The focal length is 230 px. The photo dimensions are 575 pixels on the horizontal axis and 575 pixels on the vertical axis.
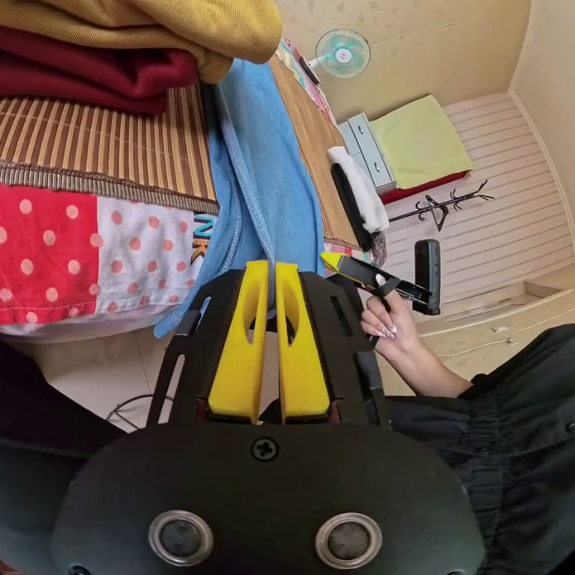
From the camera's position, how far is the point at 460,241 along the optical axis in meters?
2.473

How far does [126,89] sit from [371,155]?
2.806 metres

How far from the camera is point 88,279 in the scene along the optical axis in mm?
145

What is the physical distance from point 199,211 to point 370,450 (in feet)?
0.846

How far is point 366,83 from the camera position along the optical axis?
1.807m

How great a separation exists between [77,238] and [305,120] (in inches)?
38.97

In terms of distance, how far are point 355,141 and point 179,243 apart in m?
2.859

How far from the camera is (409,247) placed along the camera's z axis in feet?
9.276

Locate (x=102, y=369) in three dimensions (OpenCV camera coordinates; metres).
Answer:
(-0.709, 0.334, 0.707)

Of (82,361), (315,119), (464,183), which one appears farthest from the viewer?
(464,183)

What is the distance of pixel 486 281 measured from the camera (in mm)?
2396

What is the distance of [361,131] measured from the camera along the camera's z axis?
2.300 metres

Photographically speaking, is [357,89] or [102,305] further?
[357,89]

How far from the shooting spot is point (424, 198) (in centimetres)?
255.4

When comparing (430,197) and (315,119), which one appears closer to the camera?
(315,119)

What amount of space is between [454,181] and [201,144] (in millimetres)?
3200

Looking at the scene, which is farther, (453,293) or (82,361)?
(453,293)

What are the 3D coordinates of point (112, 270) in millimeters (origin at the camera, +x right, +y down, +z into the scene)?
(-146, -11, 163)

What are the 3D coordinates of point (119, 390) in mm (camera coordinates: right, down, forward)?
(-661, 428, 743)

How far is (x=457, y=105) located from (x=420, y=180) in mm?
1319

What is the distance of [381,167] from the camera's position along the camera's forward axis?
7.659 ft

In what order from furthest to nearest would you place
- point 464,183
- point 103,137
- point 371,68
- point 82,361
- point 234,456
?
point 464,183
point 371,68
point 82,361
point 103,137
point 234,456

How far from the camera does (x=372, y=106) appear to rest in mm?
2167
